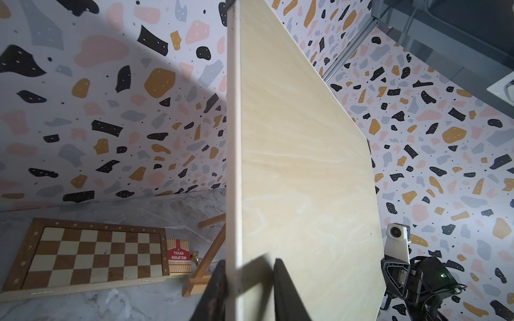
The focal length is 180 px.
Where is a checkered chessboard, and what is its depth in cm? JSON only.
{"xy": [91, 256], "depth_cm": 33.6}
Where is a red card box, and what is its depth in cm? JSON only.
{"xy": [179, 256], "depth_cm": 46.8}
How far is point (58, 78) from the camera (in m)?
0.263
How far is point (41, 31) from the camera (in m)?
0.224
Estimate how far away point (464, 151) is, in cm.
63.9
